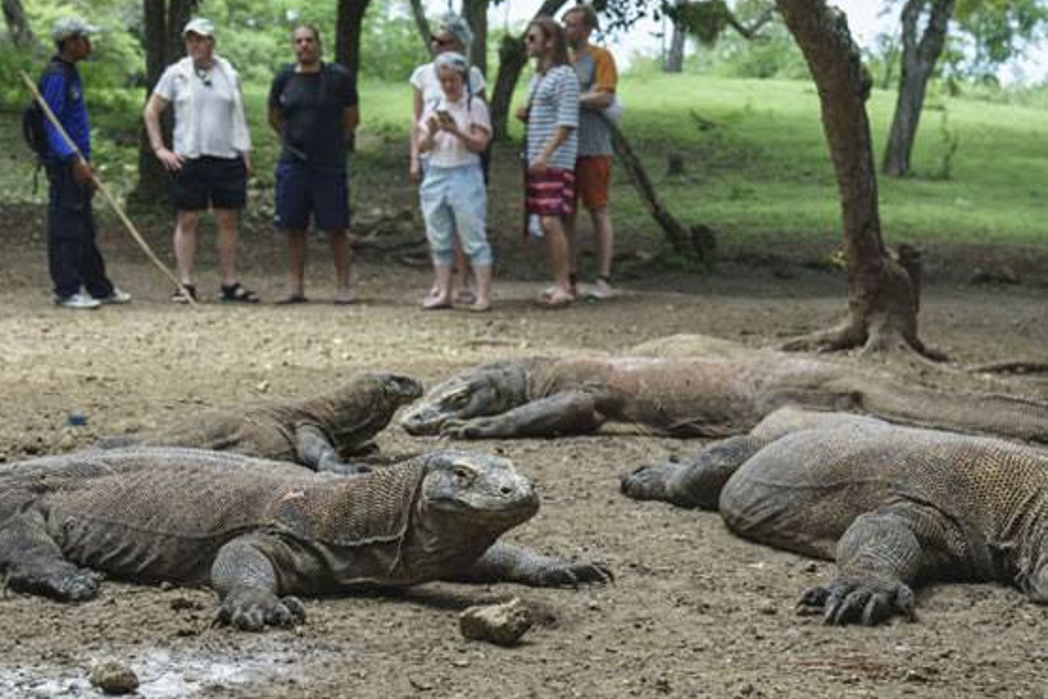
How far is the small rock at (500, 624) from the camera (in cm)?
388.7
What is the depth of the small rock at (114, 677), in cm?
345.3
